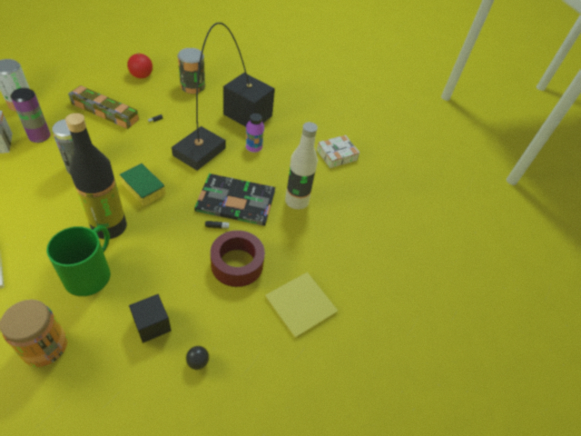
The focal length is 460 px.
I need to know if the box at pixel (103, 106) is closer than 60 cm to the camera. No
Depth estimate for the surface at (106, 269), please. 91.5 cm
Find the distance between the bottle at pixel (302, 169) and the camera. 101.0 cm
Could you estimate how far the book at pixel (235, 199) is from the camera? 109.4 cm
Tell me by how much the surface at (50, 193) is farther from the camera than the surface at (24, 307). 29.9 cm
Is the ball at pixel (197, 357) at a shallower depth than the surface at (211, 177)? Yes
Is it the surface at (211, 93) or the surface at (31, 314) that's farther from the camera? The surface at (211, 93)
